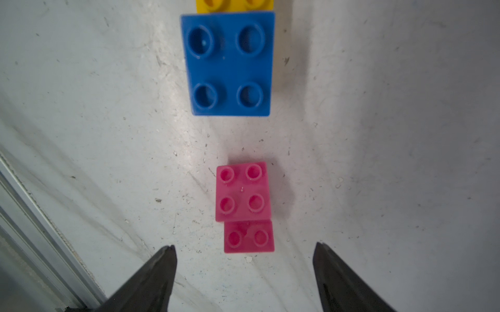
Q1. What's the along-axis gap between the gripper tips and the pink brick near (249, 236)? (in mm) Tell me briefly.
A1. The pink brick near (249, 236): 13 mm.

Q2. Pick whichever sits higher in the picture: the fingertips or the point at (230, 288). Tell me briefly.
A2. The fingertips are higher in the picture.

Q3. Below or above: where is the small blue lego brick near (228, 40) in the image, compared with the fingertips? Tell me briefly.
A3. The small blue lego brick near (228, 40) appears above the fingertips in the image.

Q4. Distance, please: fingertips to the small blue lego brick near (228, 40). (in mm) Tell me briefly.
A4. Something like 94 mm.

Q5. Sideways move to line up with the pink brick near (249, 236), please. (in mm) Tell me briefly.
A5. 3 mm to the right.

